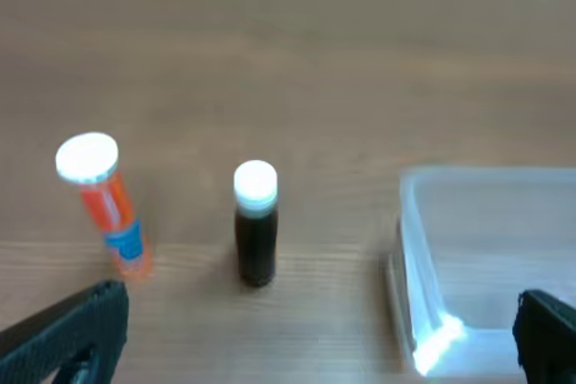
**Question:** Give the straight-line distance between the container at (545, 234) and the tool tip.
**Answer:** About 0.364 m from the container at (545, 234).

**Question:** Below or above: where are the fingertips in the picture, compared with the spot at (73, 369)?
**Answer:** The fingertips appear above the spot at (73, 369) in the picture.

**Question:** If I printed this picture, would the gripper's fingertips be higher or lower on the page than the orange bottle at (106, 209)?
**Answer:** The gripper's fingertips are lower in the picture.

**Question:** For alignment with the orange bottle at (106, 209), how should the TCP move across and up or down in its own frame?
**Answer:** Shift 0.139 m to the left and 0.072 m down.

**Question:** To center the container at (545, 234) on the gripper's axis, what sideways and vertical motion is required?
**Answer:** The sideways and vertical offset from the gripper's axis to the container at (545, 234) is 0.215 m to the right and 0.162 m down.

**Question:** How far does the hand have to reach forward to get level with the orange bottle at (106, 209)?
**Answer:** It's 0.150 m.

